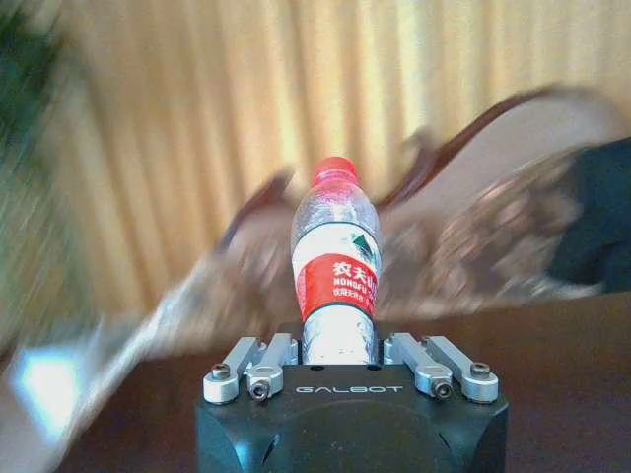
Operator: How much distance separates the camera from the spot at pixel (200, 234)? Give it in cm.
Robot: Close to 222.2 centimetres.
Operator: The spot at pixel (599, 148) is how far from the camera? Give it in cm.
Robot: About 111.8 centimetres.
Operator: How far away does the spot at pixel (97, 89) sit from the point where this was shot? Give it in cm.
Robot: That's 197.6 centimetres.
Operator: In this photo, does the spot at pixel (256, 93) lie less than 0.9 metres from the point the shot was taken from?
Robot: No
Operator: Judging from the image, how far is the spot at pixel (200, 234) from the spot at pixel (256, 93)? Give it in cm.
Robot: approx 83.6 centimetres
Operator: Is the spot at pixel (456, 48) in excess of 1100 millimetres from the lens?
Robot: Yes
